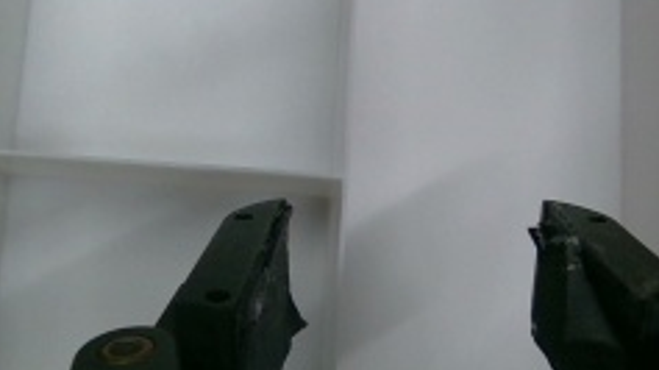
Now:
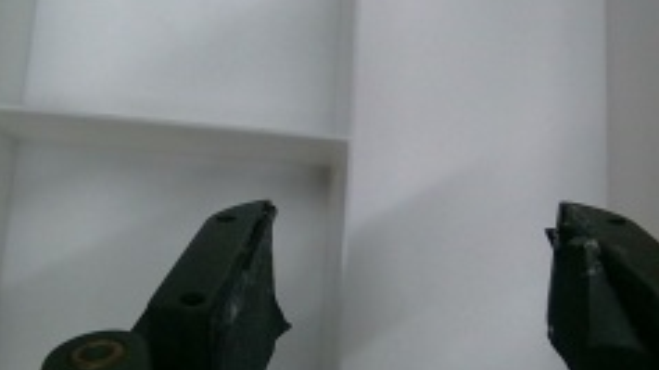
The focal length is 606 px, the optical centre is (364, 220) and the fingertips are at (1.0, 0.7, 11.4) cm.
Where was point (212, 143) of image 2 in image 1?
[204, 176]
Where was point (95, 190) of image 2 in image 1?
[88, 223]
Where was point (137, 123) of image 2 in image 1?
[124, 163]
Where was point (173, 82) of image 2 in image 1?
[166, 111]
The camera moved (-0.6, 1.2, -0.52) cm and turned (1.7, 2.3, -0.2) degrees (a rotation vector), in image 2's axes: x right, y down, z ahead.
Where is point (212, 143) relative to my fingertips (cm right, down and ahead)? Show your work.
Match in image 1: (204, 176)
Lens distortion: small
Corrected for the turn = (204, 176) rotated by (-1.7, -2.3, 0.2) degrees = (178, 193)
Shift in y = 193 - 143 = 50 px
Pixels from centre = 193 - 220 = -27 px
Depth = (focal length × move down - pixels from centre × move ahead) / shift = (606 × 1.2 - (-27) × (-0.52)) / 50 = (727.2 - 14.04) / 50 = 713.16 / 50 = 14.3 cm
Right of the camera = (x - centre x) × depth / focal length = (212 - 364) × 14.3 / 606 = -3.6 cm
Down from the camera = (y - centre y) × depth / focal length = (143 - 220) × 14.3 / 606 = -1.8 cm
From the fingertips = (right, down, depth) - fingertips = (-3.6, -1.8, 14.3) - (1.0, 0.7, 11.4) = (-4.6, -2.5, 2.9) cm
Would the fingertips close on that exact spot? no
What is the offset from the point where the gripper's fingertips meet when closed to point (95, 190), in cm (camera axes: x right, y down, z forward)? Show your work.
Match in image 1: (88, 223)
Lens distortion: small
Corrected for the turn = (88, 223) rotated by (-1.7, -2.3, 0.2) degrees = (58, 240)
Shift in y = 240 - 190 = 50 px
Pixels from centre = 240 - 220 = 20 px
Depth = (focal length × move down - pixels from centre × move ahead) / shift = (606 × 1.2 - 20 × (-0.52)) / 50 = (727.2 - (-10.4)) / 50 = 737.6 / 50 = 14.8 cm
Right of the camera = (x - centre x) × depth / focal length = (95 - 364) × 14.8 / 606 = -6.6 cm
Down from the camera = (y - centre y) × depth / focal length = (190 - 220) × 14.8 / 606 = -0.7 cm
From the fingertips = (right, down, depth) - fingertips = (-6.6, -0.7, 14.8) - (1.0, 0.7, 11.4) = (-7.6, -1.4, 3.4) cm
Would the fingertips close on that exact spot? no
